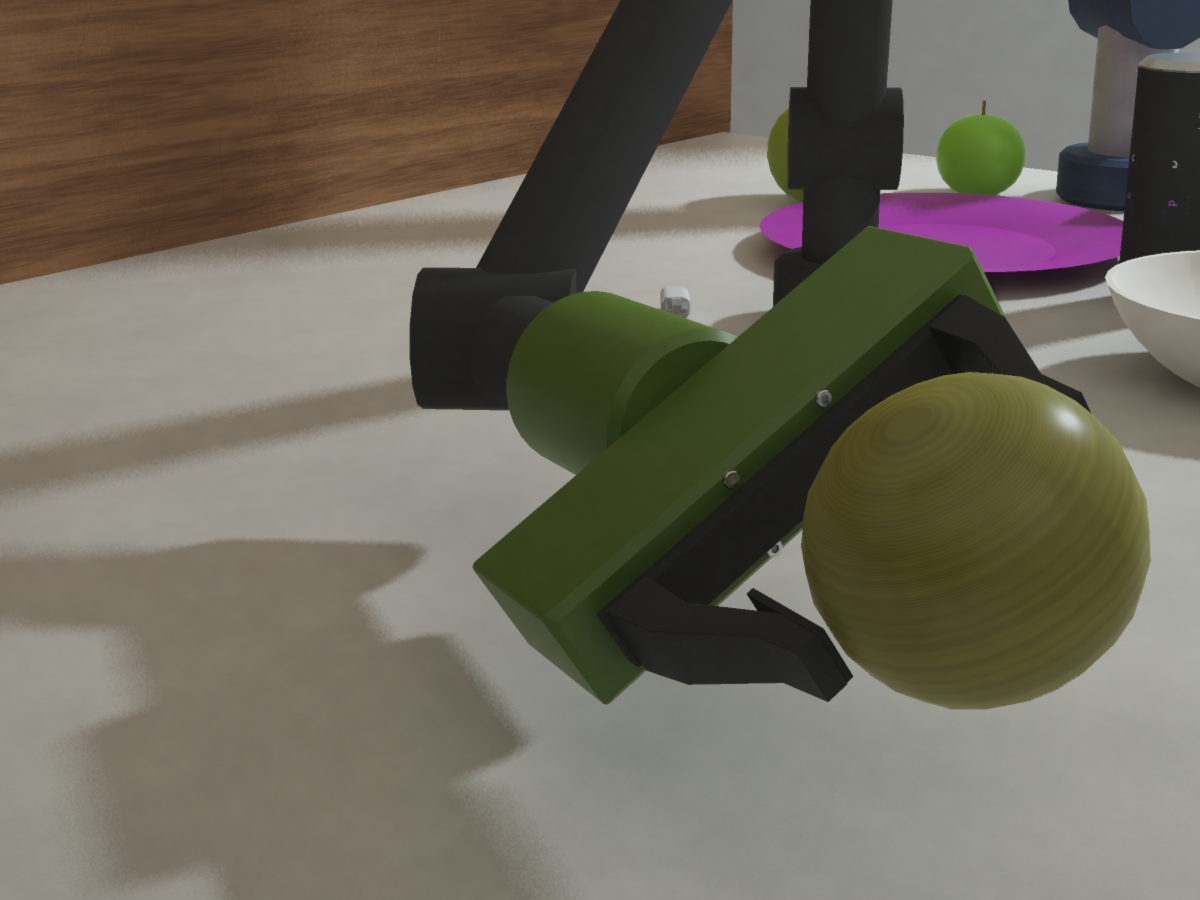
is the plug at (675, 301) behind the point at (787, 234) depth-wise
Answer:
no
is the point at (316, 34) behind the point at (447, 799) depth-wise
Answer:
yes
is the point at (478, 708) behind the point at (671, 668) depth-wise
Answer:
yes
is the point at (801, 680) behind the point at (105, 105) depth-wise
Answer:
no
